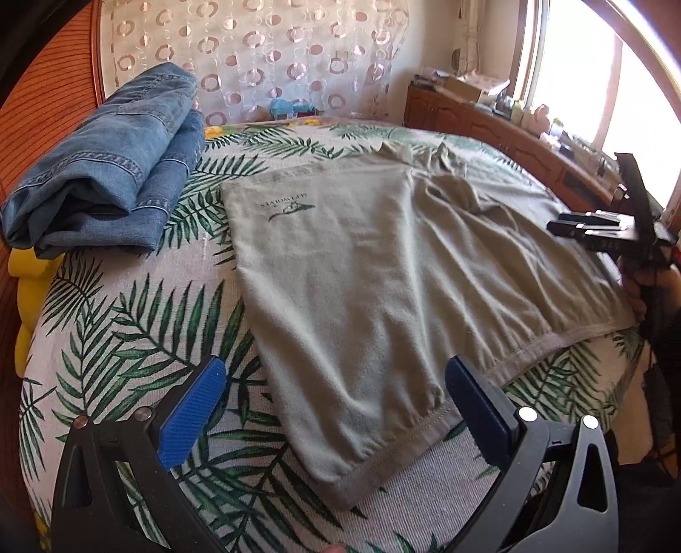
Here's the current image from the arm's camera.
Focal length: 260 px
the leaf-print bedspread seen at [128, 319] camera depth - 0.12 m
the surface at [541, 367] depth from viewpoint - 0.12 m
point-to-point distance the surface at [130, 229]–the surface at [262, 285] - 0.10 m
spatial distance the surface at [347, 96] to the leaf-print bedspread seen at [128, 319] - 2.06 m
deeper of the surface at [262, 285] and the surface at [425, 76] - the surface at [425, 76]
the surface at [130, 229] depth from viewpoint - 0.13 m
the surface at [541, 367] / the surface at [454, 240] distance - 0.11 m
